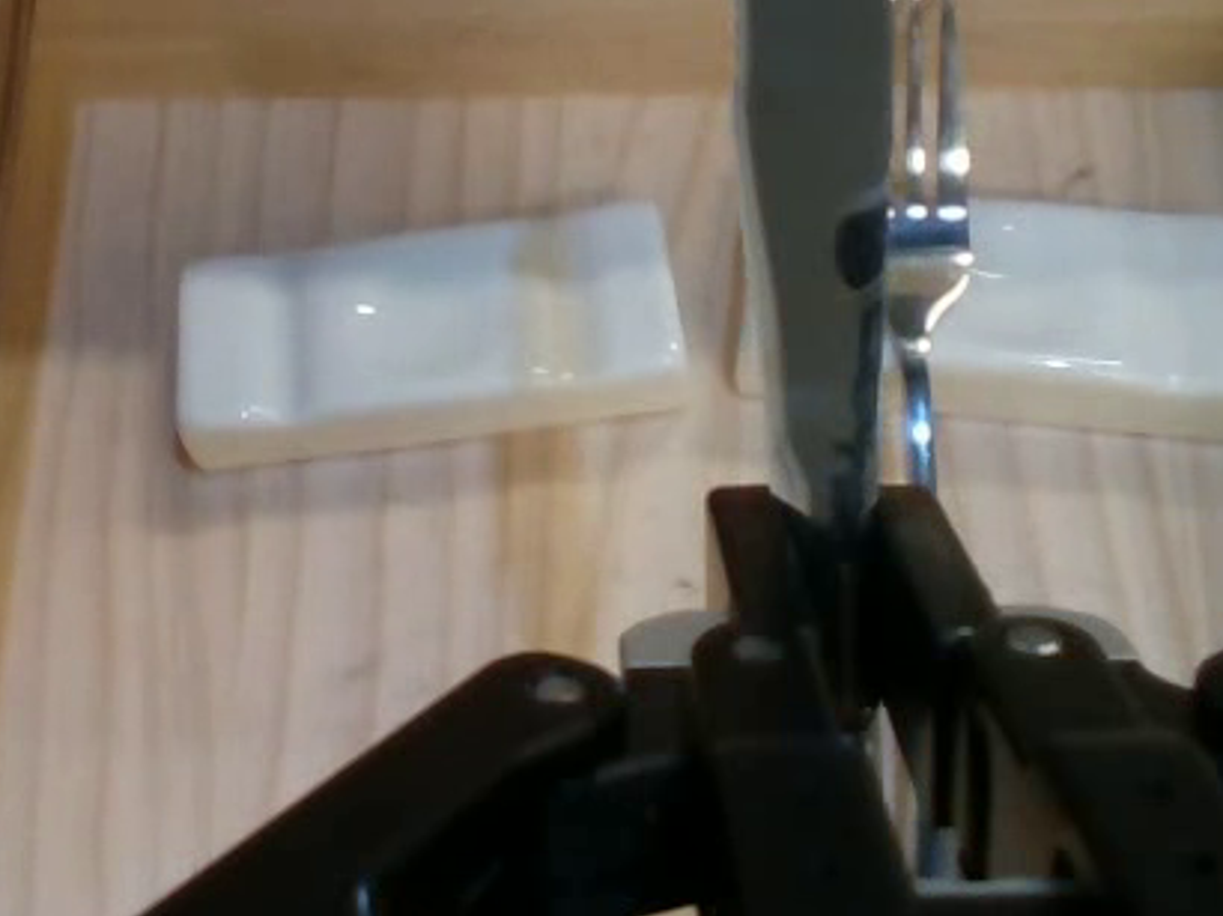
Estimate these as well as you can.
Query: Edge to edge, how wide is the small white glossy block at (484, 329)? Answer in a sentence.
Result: A grasp on the small white glossy block at (484, 329) requires a jaw opening of about 43mm.
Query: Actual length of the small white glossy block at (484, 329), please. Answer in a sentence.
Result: The physical length of the small white glossy block at (484, 329) comes to roughly 102mm.
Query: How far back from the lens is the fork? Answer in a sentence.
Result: The distance between the lens and the fork is 359mm.
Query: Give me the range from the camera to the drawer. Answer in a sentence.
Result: The camera is separated from the drawer by 381mm.
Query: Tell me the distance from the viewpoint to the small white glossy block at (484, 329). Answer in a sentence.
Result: The depth of the small white glossy block at (484, 329) is 367mm.
